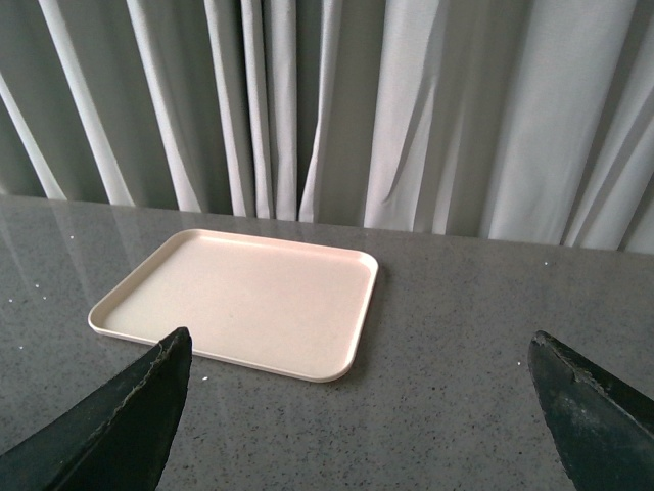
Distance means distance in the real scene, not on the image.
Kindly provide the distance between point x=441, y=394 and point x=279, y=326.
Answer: about 18.3 cm
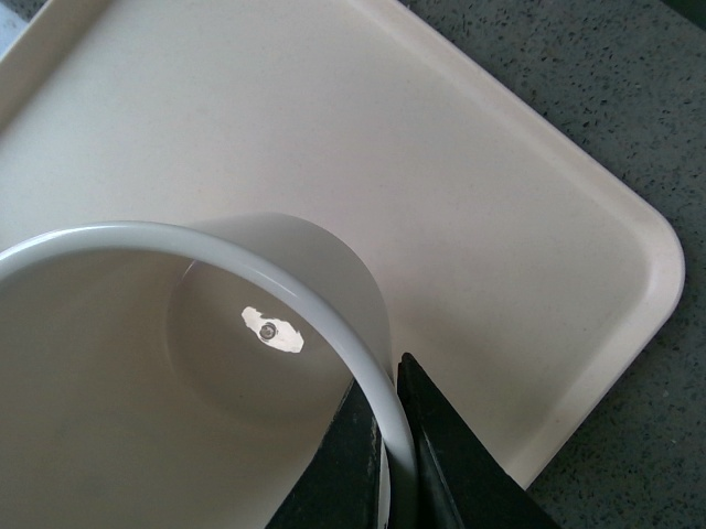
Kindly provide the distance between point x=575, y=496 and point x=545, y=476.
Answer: about 1.7 cm
